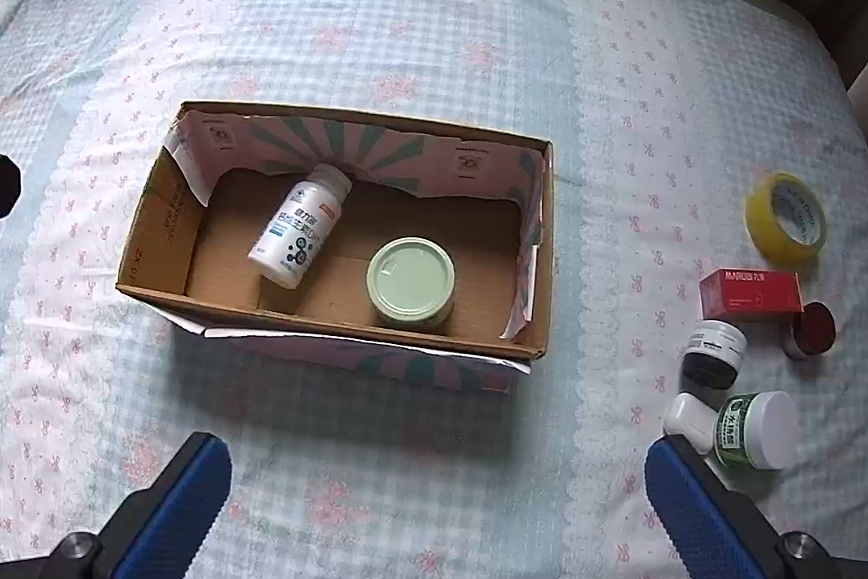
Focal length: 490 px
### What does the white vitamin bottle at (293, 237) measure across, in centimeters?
4.7 cm

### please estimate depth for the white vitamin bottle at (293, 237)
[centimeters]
37.9 cm

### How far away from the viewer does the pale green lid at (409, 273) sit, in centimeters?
37.9 cm

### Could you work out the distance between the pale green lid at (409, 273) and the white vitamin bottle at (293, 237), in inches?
3.8 in

